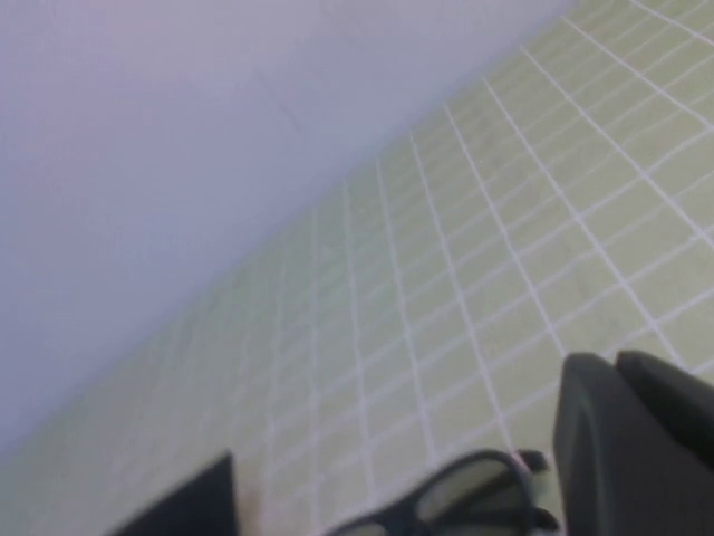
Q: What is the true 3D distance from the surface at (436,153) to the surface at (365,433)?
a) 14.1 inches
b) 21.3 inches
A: a
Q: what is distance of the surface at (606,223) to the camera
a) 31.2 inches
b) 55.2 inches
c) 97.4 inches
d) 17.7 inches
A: d
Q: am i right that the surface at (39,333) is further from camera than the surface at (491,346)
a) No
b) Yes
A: b
